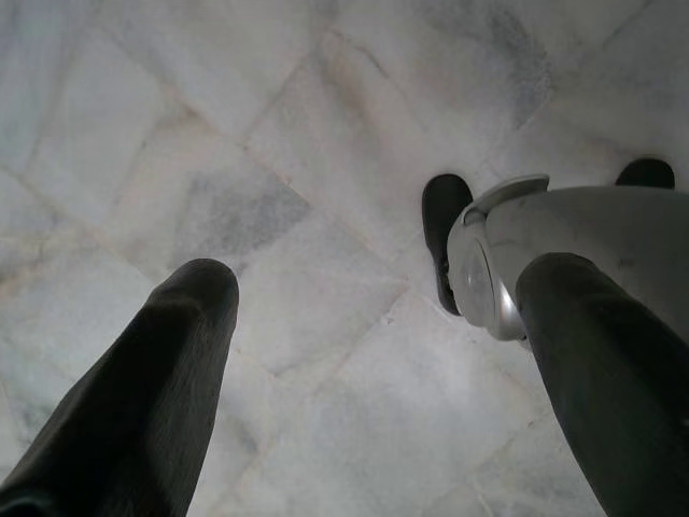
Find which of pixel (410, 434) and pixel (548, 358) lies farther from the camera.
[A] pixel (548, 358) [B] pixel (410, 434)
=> B
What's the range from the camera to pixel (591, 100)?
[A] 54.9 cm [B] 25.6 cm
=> A
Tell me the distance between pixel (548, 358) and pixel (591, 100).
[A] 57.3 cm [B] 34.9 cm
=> A
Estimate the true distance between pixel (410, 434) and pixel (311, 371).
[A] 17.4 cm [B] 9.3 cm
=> A
